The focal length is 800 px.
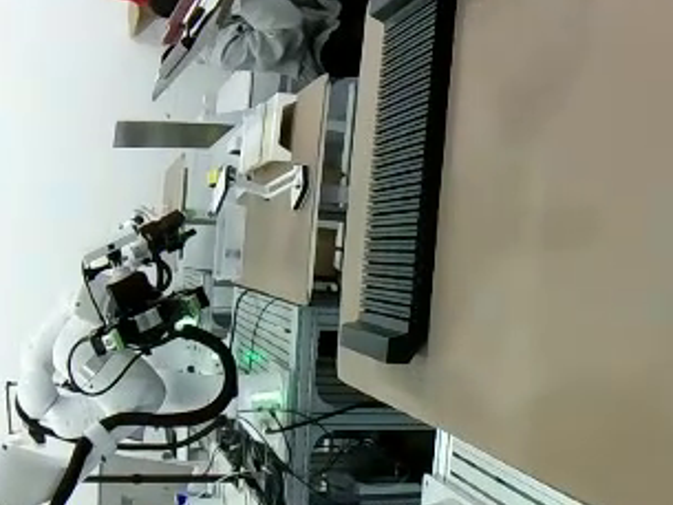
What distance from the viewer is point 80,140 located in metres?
5.193

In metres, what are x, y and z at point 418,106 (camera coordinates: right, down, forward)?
(0.094, -0.173, 0.924)

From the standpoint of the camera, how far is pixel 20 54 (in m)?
4.975

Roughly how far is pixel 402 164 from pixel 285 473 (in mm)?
1331

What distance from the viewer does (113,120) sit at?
524.9 cm

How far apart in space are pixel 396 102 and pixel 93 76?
462.4 centimetres

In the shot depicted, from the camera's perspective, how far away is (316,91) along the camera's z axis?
2.223m

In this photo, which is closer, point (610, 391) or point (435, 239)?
point (610, 391)

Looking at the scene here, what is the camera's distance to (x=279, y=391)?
2.124 m

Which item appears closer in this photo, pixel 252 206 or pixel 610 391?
pixel 610 391

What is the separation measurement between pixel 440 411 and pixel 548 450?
0.732 feet

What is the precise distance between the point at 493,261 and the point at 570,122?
0.173 m

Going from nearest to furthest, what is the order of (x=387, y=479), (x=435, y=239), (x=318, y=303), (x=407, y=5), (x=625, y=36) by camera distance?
(x=625, y=36)
(x=435, y=239)
(x=407, y=5)
(x=318, y=303)
(x=387, y=479)

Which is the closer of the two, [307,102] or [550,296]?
[550,296]

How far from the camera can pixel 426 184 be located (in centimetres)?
90.1

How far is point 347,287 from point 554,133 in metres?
0.543

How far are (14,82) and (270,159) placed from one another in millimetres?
3389

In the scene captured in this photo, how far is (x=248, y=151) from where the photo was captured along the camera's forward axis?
2622 millimetres

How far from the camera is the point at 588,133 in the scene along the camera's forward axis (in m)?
0.628

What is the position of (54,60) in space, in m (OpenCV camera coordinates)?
(-1.920, -1.315, 5.058)

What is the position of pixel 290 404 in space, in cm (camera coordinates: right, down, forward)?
(-12.6, 40.0, 207.3)

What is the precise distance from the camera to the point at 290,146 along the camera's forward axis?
2318 millimetres

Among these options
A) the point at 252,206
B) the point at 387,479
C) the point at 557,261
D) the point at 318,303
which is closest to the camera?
the point at 557,261
